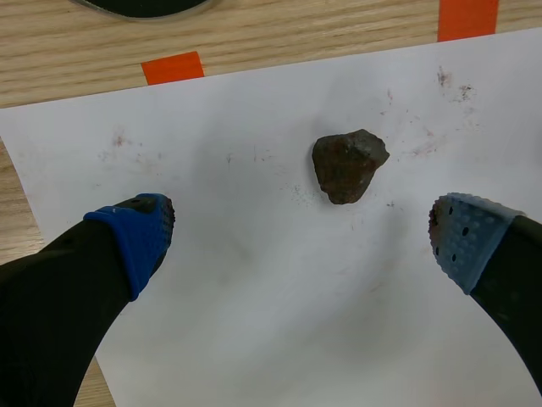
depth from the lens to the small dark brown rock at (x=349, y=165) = 11.2 cm
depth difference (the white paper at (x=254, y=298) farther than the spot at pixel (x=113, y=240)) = 6.7 cm
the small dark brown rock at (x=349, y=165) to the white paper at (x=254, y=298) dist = 7.7 cm
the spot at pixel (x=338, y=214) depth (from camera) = 13.9 cm
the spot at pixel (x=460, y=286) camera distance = 9.6 cm
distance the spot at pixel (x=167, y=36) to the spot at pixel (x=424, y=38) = 8.8 cm
